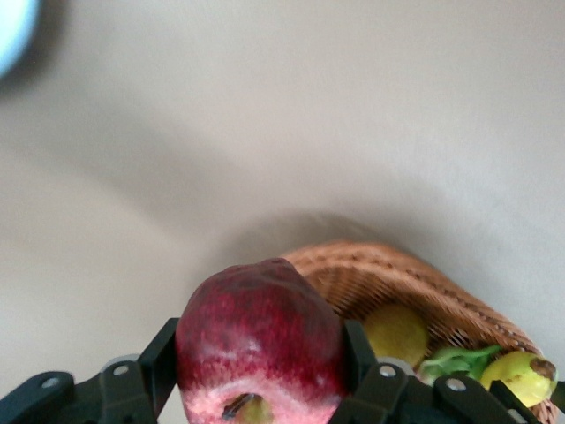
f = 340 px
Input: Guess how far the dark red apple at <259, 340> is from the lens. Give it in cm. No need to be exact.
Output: 12cm
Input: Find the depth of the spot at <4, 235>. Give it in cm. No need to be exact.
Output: 33cm
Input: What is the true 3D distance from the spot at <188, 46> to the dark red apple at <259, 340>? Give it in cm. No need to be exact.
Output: 26cm
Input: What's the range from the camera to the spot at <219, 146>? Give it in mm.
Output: 310mm
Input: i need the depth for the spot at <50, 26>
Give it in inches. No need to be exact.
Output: 11in
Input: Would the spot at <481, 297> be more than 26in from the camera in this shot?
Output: no
